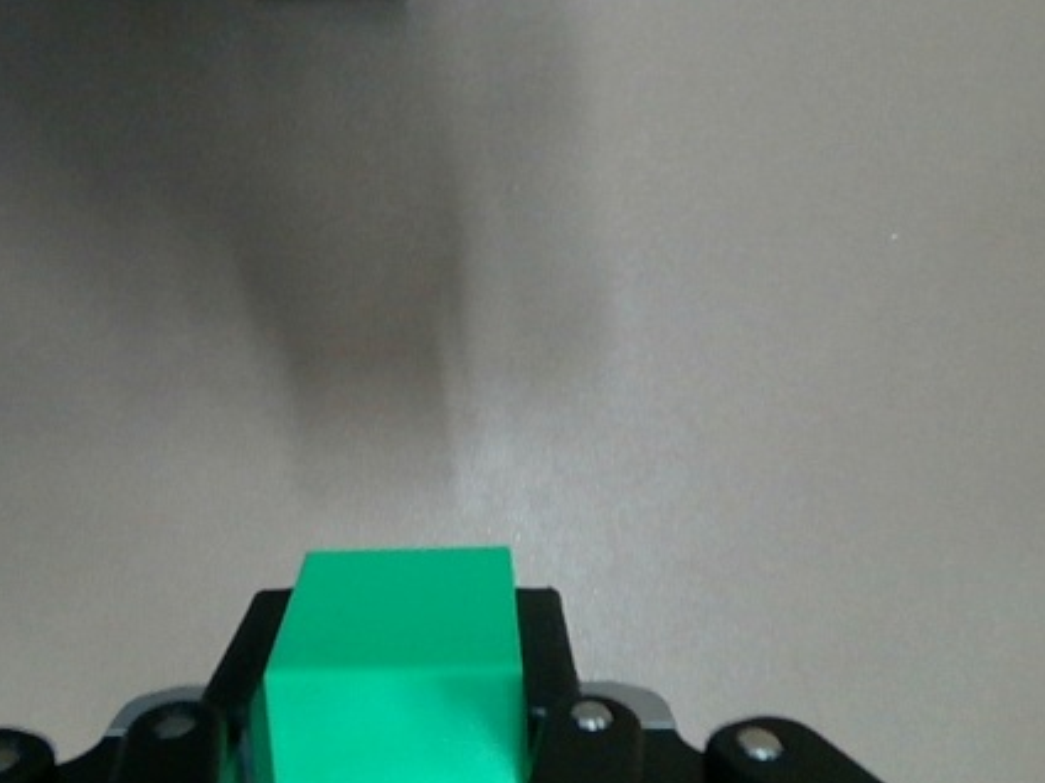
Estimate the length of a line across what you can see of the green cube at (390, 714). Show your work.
Physical span ≈ 3.3 cm
Edges: (267, 717), (524, 711)
Apparent span = √((524 - 267)² + (717 - 711)²) = 257 px
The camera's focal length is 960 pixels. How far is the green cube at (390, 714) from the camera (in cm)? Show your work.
Depth = focal length · physical span / apparent span = 960 · 3.3 / 257 = 12.3 cm
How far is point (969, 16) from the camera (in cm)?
23.4
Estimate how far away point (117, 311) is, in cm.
23.1
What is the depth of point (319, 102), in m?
0.228
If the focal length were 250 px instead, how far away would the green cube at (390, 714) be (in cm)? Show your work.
Depth = focal length · physical span / apparent span = 250 · 3.3 / 257 = 3.2 cm
